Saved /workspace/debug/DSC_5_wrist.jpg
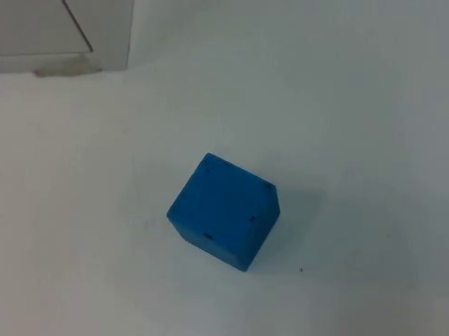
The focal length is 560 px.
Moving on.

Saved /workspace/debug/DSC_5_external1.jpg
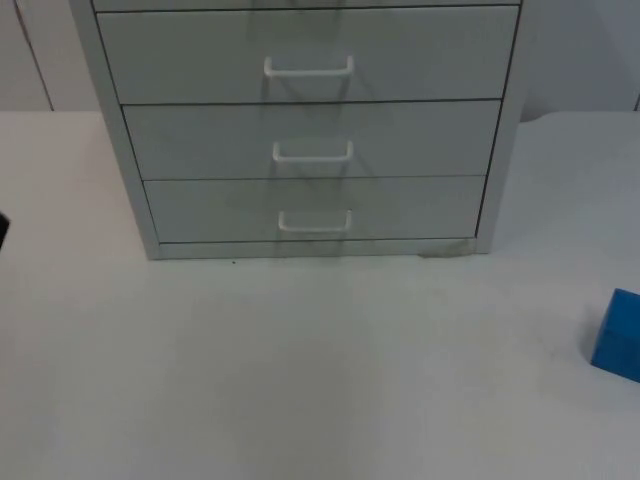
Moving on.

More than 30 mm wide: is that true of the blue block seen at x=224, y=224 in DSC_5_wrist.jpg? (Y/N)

Y

